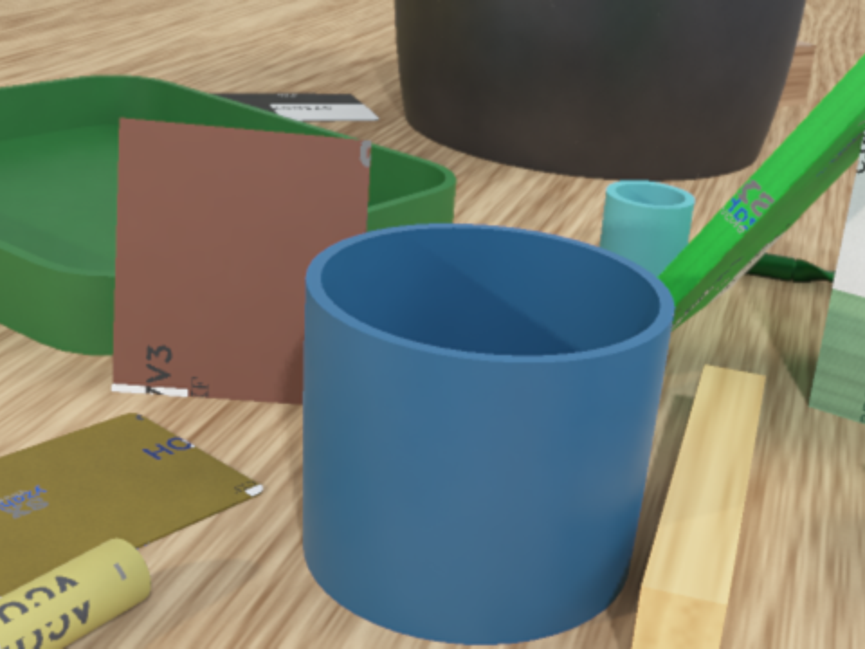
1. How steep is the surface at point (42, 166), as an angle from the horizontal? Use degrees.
0
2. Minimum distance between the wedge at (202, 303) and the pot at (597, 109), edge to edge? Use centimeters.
23.5
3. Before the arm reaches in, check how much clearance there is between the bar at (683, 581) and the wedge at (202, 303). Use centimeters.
9.3
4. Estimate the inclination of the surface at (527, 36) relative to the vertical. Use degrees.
4
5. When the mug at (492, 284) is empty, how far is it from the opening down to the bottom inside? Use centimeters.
6.3
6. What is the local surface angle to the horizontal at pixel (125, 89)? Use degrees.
90
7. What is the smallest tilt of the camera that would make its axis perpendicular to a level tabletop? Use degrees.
67
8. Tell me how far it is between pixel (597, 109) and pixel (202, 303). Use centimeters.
26.8
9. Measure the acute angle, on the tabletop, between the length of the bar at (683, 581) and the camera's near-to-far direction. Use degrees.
16
